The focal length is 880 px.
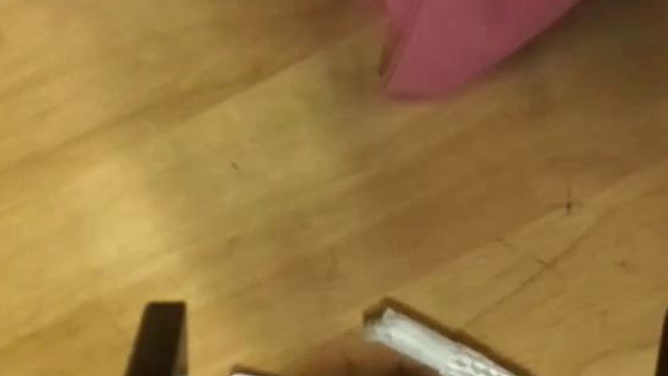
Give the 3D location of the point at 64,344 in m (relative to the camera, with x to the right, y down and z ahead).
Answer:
(-0.085, 0.049, 0.271)

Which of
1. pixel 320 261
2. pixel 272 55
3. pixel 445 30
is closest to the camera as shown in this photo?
pixel 445 30

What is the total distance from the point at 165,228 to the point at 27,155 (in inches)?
1.80

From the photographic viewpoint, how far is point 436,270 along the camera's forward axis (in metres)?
0.27

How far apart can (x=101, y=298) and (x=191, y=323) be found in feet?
0.10

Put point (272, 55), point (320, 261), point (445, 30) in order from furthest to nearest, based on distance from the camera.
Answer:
point (320, 261)
point (272, 55)
point (445, 30)

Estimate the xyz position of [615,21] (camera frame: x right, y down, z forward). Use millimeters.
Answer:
(77, -46, 252)

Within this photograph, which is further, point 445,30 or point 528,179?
point 528,179

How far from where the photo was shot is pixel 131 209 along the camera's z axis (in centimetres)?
25.8

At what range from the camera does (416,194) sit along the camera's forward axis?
0.867 ft

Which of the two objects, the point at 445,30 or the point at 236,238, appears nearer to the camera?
the point at 445,30

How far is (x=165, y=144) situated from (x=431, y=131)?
0.254ft

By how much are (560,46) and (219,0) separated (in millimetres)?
96

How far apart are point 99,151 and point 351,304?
9.0cm

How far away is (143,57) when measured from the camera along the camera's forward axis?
9.62 inches

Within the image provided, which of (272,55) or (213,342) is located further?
(213,342)

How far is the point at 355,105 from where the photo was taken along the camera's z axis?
254 millimetres

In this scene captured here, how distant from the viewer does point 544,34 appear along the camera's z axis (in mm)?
252

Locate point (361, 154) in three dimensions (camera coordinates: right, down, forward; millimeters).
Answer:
(7, -10, 259)

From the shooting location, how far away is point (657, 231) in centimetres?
27.4

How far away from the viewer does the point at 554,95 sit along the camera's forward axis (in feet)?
0.85

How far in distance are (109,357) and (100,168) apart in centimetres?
6.3

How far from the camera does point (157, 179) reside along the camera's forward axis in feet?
0.84
